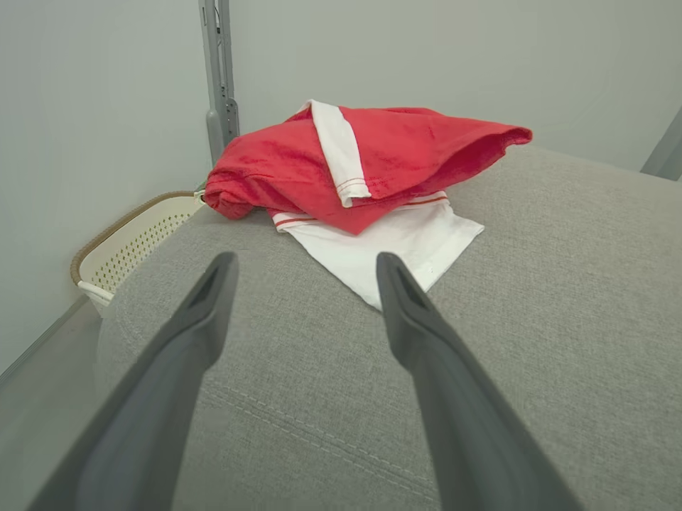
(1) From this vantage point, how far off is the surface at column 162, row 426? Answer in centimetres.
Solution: Roughly 6 centimetres
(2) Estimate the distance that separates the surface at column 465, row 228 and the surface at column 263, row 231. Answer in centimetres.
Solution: Roughly 17 centimetres
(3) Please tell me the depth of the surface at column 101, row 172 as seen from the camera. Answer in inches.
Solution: Roughly 21 inches
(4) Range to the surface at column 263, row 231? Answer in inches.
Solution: Roughly 12 inches
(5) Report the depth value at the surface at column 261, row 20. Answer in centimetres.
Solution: Roughly 78 centimetres
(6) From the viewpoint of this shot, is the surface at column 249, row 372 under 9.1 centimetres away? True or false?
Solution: False
